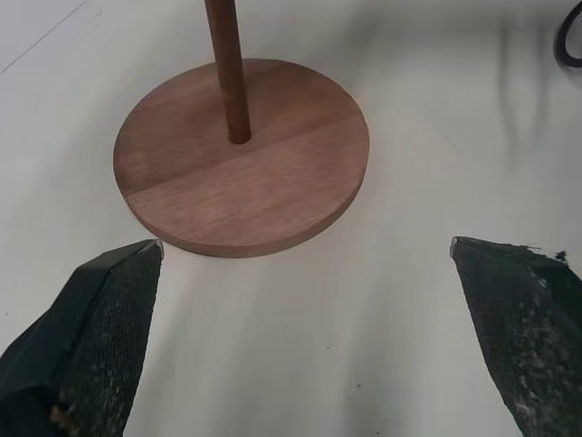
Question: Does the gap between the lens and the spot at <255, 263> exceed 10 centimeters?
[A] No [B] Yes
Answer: [B]

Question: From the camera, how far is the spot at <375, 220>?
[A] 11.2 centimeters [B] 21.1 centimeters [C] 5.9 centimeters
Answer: [B]

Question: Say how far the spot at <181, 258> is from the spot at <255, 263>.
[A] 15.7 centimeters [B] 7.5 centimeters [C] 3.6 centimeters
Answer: [C]

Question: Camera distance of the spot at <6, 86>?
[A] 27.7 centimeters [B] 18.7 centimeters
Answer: [A]

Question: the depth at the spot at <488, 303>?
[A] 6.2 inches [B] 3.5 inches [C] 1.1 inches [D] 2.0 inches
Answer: [B]

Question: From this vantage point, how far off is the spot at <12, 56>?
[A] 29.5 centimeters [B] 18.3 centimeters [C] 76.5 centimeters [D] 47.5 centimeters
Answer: [A]

